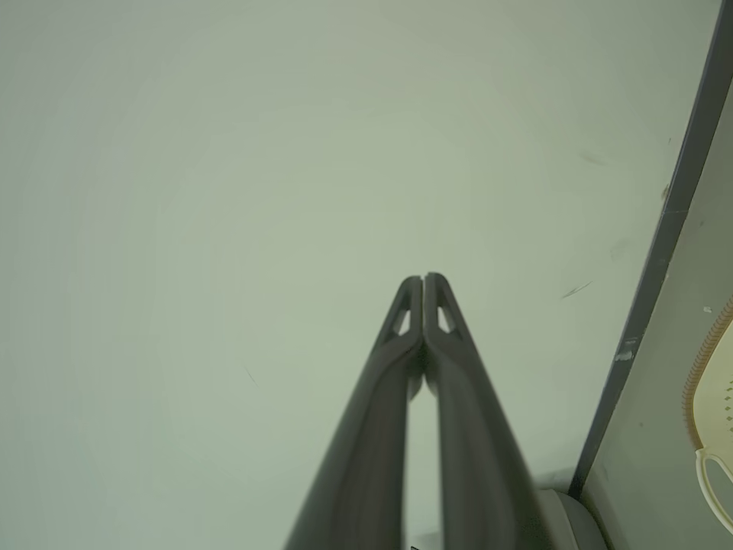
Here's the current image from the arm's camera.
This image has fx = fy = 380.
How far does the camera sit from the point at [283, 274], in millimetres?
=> 627 mm or so.
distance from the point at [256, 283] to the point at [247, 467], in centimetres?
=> About 56.7 cm apart.
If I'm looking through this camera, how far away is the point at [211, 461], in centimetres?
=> Estimated at 93.7 cm.
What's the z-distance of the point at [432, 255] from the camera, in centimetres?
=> The depth is 61.1 cm.
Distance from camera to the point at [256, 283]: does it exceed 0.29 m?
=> yes
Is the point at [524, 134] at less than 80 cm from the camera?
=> yes
